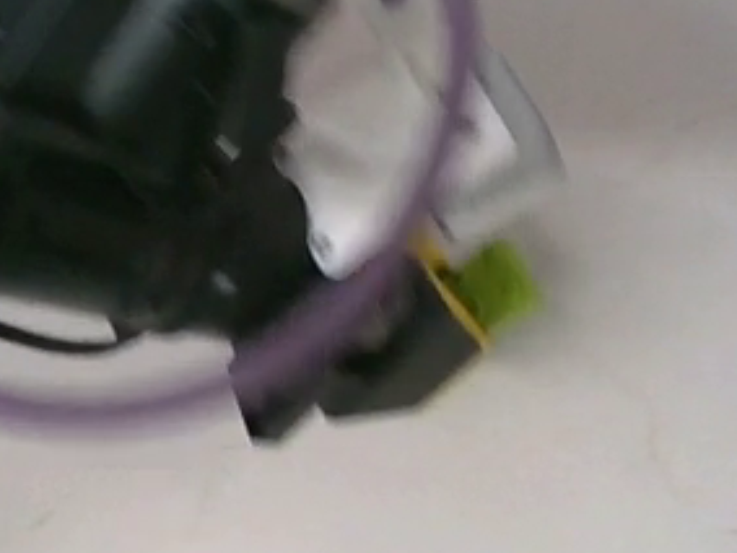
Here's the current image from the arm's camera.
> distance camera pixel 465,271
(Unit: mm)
392 millimetres
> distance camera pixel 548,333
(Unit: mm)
418 millimetres
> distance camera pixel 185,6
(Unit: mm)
212 millimetres
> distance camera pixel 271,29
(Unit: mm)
219 millimetres
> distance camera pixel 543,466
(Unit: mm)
401 millimetres
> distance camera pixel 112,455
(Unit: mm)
493 millimetres
